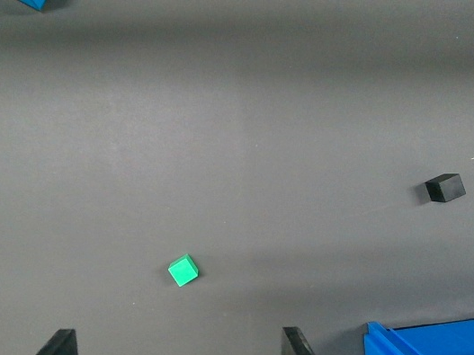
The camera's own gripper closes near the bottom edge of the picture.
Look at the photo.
Prompt: The green cube at pixel column 183, row 270: still ahead of the fingertips after they advance 20 centimetres in the direction they face?
Response: Yep

